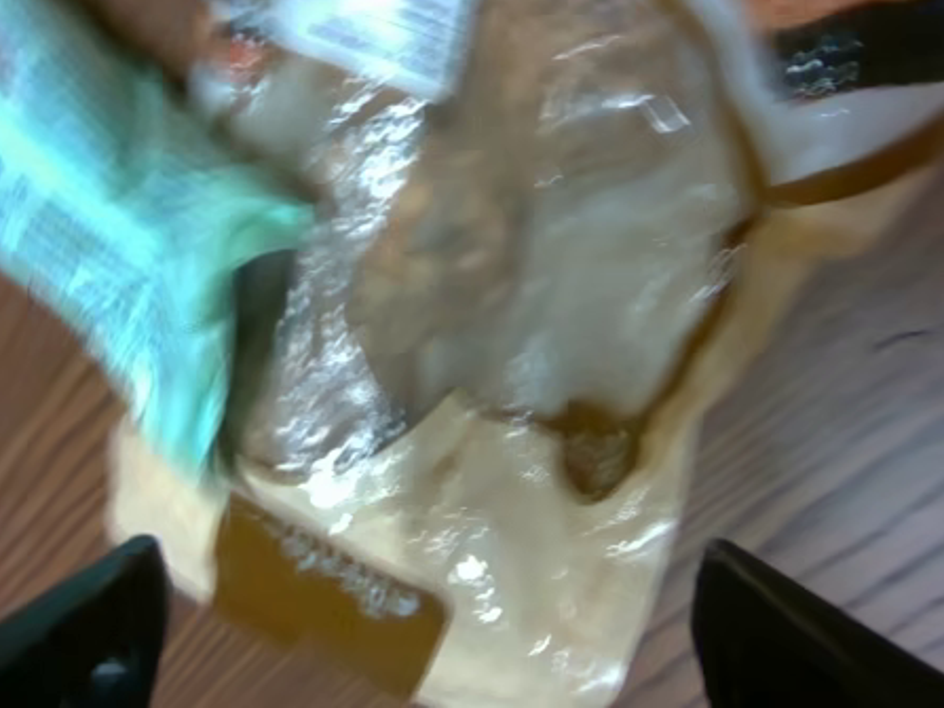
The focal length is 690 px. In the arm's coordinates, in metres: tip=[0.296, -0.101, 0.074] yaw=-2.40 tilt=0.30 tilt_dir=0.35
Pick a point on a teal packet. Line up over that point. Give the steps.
Teal packet: at (98, 201)
Going straight down, the gripper lands at: (505, 401)
Gap right in the image ≈ -0.104 m
Gap up in the image ≈ 0.039 m
Image right, in the arm's axes = (cos(yaw), sin(yaw)) = (cos(-2.40), sin(-2.40)) = (-0.737, -0.675)
Image up, in the arm's axes = (-sin(yaw), cos(yaw)) = (0.675, -0.737)
Move = gap right × image right + gap up × image up = -0.104 × (-0.737, -0.675) + 0.039 × (0.675, -0.737) = (0.103, 0.041) m
Goal = tip + move = (0.296, -0.101) + (0.103, 0.041) = (0.399, -0.060) m
Distance to move = √(0.103² + 0.041²) = 0.111 m
Lined up to begin with (within 0.02 m)? 0.111 ≥ 0.02, so no
